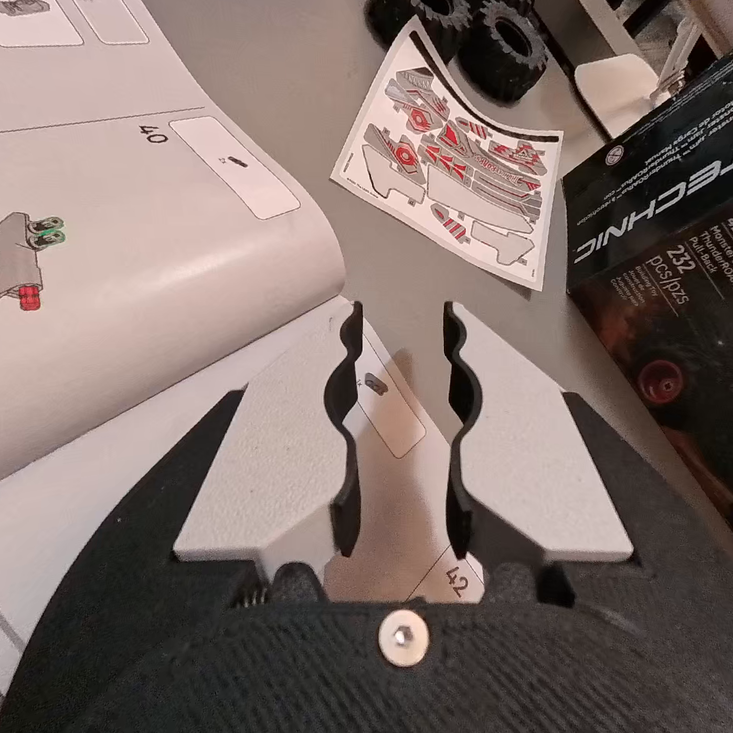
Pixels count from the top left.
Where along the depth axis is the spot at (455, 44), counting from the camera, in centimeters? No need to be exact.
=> 22 cm
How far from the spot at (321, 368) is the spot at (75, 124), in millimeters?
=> 119 mm
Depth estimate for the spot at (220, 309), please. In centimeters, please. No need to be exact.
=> 13 cm
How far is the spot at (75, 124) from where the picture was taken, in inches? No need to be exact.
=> 5 in
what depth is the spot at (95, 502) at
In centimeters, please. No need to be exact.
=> 12 cm
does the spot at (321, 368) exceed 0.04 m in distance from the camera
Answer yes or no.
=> yes
